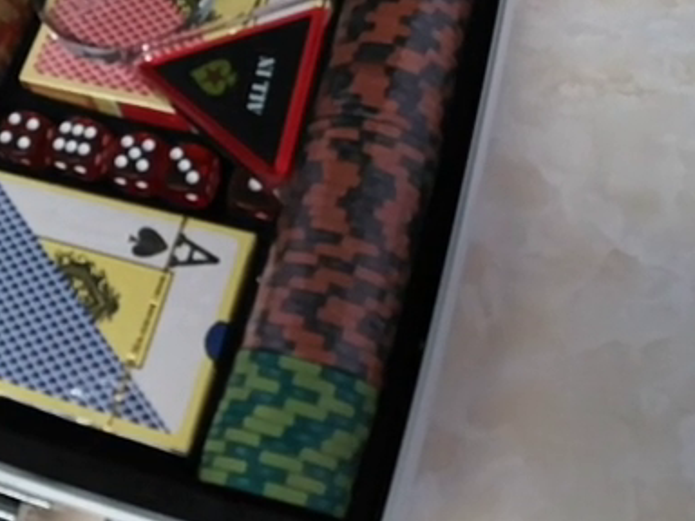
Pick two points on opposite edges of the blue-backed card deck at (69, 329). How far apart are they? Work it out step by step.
True size ≈ 6.4 cm
Endpoints: (44, 409), (112, 199)
Size in the image = √((112 - 44)² + (409 - 199)²) = 221 px
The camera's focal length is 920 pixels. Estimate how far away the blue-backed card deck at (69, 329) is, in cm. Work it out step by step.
Depth = focal length × true size / size in the image = 920 × 6.4 / 221 = 26.6 cm
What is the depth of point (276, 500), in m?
0.218
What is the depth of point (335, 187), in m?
0.243
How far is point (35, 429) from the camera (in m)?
0.245
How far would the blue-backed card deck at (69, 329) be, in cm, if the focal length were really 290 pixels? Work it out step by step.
Depth = focal length × true size / size in the image = 290 × 6.4 / 221 = 8.4 cm
